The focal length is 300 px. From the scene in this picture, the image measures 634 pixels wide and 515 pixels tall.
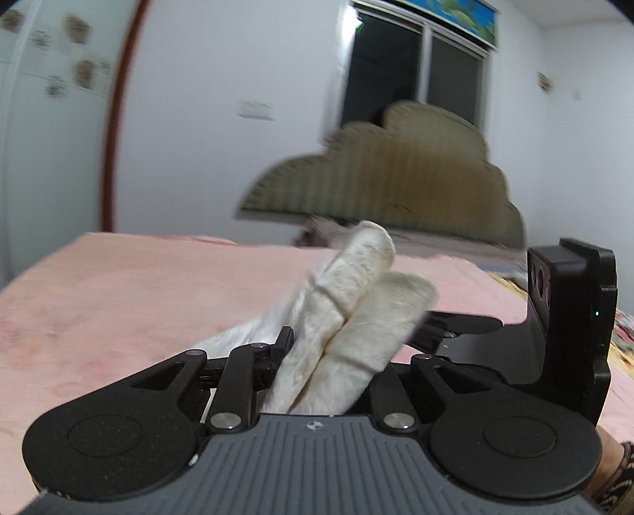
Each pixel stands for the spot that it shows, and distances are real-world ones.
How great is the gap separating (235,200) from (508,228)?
195.9 centimetres

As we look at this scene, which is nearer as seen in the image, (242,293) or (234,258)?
(242,293)

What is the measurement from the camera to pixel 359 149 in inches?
61.14

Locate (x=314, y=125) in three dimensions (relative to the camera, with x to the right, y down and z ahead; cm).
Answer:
(0.8, -79.0, 152.9)

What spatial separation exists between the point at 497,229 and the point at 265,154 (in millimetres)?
1708

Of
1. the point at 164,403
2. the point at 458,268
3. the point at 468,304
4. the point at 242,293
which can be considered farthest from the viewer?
the point at 458,268

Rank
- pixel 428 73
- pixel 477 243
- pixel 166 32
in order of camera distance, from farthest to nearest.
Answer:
1. pixel 477 243
2. pixel 428 73
3. pixel 166 32

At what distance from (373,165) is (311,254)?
100.0 centimetres

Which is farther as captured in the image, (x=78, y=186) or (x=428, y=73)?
(x=428, y=73)

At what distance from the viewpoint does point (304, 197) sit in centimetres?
158.9

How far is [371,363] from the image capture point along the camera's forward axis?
85 millimetres

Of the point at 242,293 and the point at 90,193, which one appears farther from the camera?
the point at 90,193

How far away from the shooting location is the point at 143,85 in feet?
4.10

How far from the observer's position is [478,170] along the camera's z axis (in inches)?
67.55

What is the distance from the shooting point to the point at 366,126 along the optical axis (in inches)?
59.98

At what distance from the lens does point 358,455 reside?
5.1 centimetres

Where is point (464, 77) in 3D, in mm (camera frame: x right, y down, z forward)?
(1060, -1321, 1556)

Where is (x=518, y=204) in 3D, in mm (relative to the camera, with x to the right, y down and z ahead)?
(1627, -495, 1896)

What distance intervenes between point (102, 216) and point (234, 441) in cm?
180.6

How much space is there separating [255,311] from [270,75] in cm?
145.8

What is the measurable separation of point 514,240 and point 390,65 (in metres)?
1.60

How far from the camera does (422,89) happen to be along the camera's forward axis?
5.069 feet
